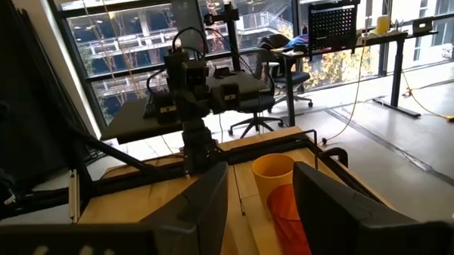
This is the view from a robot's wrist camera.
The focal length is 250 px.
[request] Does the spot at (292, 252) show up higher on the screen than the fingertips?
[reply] No
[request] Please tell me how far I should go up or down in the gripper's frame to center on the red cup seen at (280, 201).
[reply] Down 20.7 cm
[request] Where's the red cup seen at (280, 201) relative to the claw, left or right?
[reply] Right
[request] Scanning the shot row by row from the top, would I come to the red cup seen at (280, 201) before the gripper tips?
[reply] No
